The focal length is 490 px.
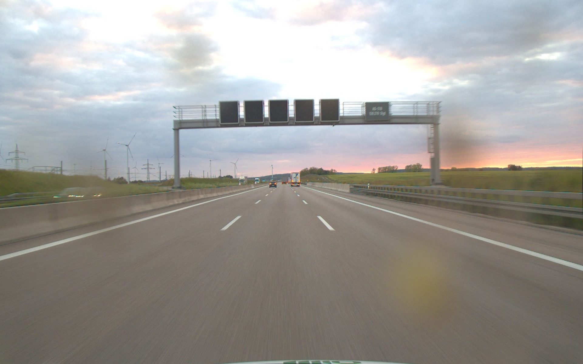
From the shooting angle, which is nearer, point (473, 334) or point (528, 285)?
point (473, 334)

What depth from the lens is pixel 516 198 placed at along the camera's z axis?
22.1 m

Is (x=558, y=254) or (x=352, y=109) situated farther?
(x=352, y=109)

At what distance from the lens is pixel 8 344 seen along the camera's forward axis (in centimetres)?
489

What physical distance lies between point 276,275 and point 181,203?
24726mm

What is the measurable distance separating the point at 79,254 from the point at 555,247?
11.4 meters

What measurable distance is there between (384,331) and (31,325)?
3921 millimetres

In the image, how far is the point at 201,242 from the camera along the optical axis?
44.2 ft

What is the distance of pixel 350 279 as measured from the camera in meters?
8.22

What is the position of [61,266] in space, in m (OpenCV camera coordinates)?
(-4.58, 1.62, 9.55)

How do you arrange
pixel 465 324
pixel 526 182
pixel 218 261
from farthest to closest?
pixel 526 182, pixel 218 261, pixel 465 324

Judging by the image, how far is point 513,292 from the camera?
23.5 feet

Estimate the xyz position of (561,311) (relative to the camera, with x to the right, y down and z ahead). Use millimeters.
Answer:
(3304, 1579, 6115)

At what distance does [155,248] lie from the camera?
39.5 ft

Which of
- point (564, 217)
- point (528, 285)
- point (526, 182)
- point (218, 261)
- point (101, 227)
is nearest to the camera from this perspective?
point (528, 285)

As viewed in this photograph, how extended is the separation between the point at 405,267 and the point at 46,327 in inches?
247

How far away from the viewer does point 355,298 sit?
6.88 metres

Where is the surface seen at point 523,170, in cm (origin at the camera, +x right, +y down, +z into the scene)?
(1166, -39, 2509)

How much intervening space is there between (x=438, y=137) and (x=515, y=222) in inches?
734

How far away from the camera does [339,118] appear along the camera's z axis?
3588 centimetres

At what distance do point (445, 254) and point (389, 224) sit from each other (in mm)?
8385

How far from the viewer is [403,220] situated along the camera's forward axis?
2106 cm

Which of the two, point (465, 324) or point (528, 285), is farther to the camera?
point (528, 285)
